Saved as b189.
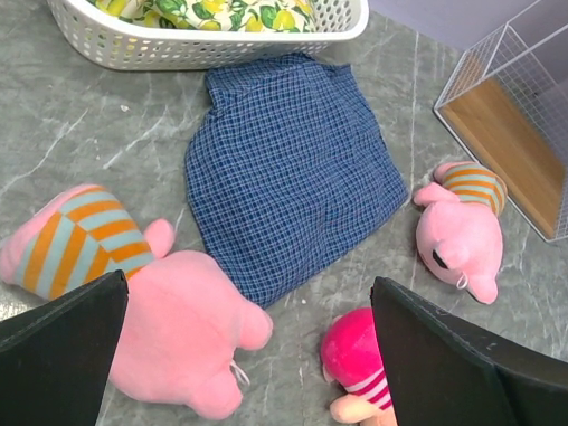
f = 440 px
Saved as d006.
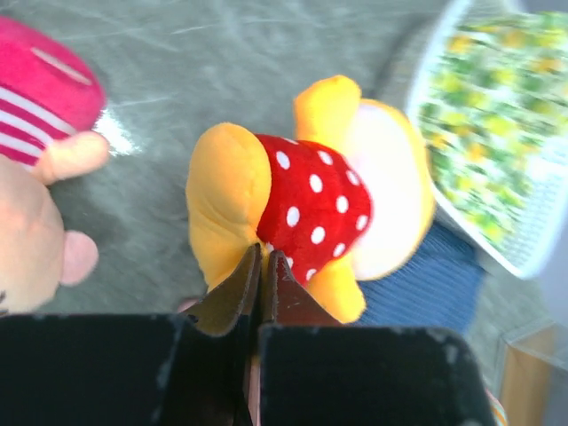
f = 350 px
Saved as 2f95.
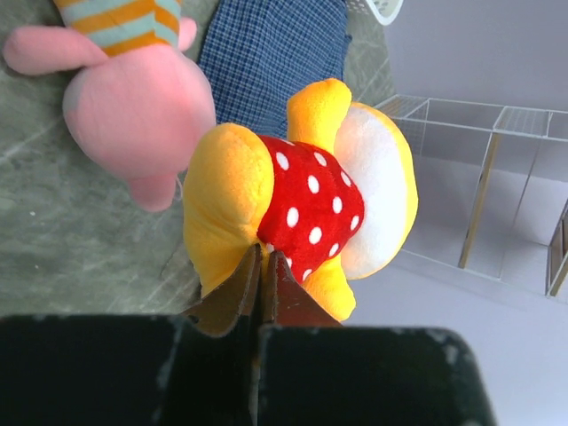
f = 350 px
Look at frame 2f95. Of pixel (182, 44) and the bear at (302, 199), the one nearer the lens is the bear at (302, 199).
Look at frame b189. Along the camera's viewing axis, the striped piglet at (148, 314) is 0.282 m out.
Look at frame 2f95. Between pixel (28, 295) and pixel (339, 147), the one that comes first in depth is pixel (339, 147).
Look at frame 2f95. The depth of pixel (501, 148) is 0.788 m.
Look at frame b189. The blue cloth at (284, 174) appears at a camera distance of 0.425 m.
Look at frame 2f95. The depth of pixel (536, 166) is 0.799 m.
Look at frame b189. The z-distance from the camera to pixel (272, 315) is 0.421 m.
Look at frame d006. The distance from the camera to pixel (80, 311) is 0.274 m.
